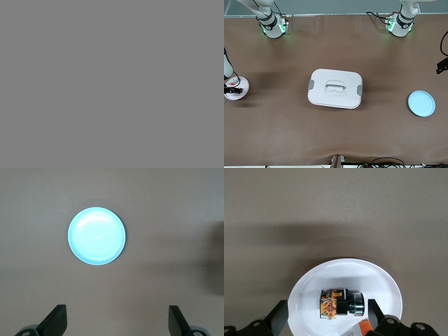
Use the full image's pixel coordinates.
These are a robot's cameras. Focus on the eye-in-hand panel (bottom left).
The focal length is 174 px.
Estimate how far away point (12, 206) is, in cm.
56.8
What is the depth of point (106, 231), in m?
0.568
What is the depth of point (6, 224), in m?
0.575
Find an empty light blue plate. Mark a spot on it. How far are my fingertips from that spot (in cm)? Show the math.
Where the fingertips would meet: at (117, 315), depth ≈ 16.4 cm
Empty light blue plate: at (96, 235), depth ≈ 57.1 cm
Ahead = object depth - fingertip depth = 57.1 - 16.4 = 40.7 cm
Right of the fingertips ≈ -9.4 cm
Down from the fingertips ≈ -10.9 cm
Straight-line distance = sqrt(ahead^2 + right^2 + down^2) = sqrt(40.7^2 + (-9.4)^2 + (-10.9)^2) = 43.2 cm
